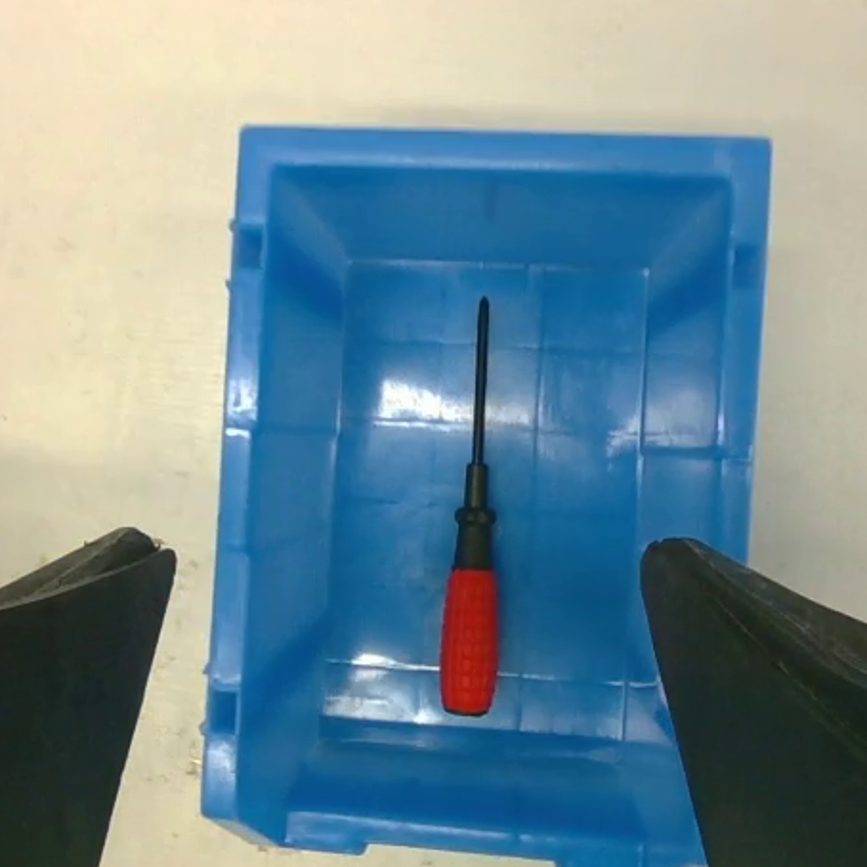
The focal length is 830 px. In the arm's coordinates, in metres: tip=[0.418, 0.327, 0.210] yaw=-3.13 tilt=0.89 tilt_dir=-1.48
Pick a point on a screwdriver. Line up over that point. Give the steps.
Screwdriver: pixel (472, 587)
Going straight down, the gripper lands at: (455, 496)
Offset right in the image ~ 0.008 m
Offset up in the image ~ -0.034 m
Image right, in the arm's axes = (cos(yaw), sin(yaw)) = (cos(-3.13), sin(-3.13)) = (-1.000, -0.012)
Image up, in the arm's axes = (-sin(yaw), cos(yaw)) = (0.012, -1.000)
Move = offset right * image right + offset up * image up = 0.008 * (-1.000, -0.012) + (-0.034) * (0.012, -1.000) = (-0.008, 0.034) m
Target = tip + move = (0.418, 0.327) + (-0.008, 0.034) = (0.410, 0.361) m
Length of the move = sqrt((-0.008)**2 + 0.034**2) = 0.035 m
Lined up before moving (within 0.02 m)? 0.035 >= 0.02, so no
